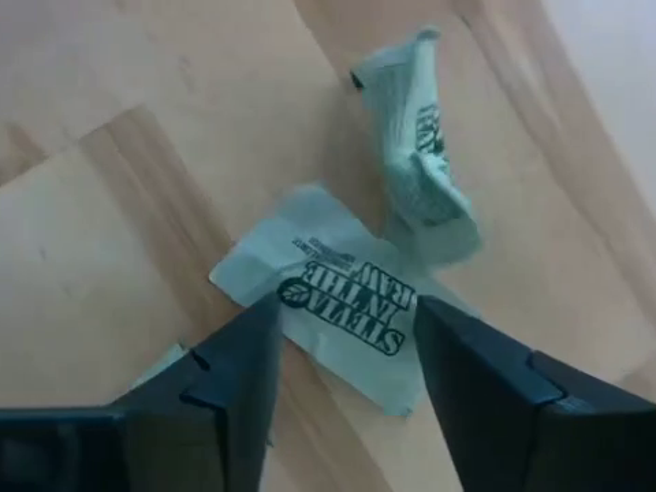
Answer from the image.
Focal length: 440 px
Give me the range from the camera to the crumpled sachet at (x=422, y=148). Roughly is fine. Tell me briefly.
Around 10 cm.
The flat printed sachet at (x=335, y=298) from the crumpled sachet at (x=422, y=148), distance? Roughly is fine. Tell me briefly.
The distance is about 4 cm.
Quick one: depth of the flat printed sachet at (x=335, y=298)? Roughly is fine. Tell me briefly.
Somewhere near 11 cm.
